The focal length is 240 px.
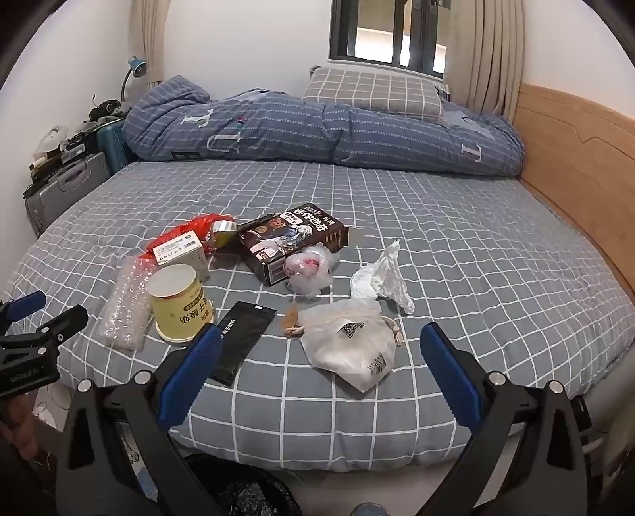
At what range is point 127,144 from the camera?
80.6 cm

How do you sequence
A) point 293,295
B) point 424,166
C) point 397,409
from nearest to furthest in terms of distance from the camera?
point 397,409 < point 293,295 < point 424,166

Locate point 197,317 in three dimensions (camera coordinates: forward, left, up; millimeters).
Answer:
(248, 143, -67)

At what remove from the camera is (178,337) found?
0.24 m

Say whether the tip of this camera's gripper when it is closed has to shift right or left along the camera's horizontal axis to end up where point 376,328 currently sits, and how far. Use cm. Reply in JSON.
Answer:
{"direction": "right", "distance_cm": 5.6}

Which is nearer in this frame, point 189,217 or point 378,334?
point 378,334

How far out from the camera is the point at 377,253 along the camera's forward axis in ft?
1.35

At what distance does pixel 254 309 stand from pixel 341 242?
7.12 inches

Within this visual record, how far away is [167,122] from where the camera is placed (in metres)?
0.79

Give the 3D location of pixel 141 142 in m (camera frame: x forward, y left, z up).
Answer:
(0.794, 0.832, 0.531)

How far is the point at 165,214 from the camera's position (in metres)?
0.49

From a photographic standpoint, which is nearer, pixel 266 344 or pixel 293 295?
pixel 266 344

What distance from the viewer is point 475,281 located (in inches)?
14.43

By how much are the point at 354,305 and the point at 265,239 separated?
16.0 cm

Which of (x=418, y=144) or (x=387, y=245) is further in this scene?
(x=418, y=144)

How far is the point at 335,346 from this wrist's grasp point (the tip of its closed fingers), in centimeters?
10.8

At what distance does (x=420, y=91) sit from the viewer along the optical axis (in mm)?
818

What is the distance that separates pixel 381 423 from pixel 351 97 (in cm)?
105.4

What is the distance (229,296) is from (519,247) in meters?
0.63

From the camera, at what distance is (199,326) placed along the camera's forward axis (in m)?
0.25

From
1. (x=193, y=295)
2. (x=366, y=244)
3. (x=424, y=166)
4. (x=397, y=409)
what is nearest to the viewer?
(x=397, y=409)

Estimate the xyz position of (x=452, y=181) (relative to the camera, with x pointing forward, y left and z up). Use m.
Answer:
(0.834, -0.508, 0.305)

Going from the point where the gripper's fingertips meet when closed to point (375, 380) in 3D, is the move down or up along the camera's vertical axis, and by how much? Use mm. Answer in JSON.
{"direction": "down", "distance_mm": 83}

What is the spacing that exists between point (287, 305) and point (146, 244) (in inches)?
12.86

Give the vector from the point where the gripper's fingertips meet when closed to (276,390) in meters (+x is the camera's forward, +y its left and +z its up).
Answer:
(0.084, 0.047, -0.093)

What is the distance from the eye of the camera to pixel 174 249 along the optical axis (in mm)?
291

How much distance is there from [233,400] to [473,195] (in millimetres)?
898
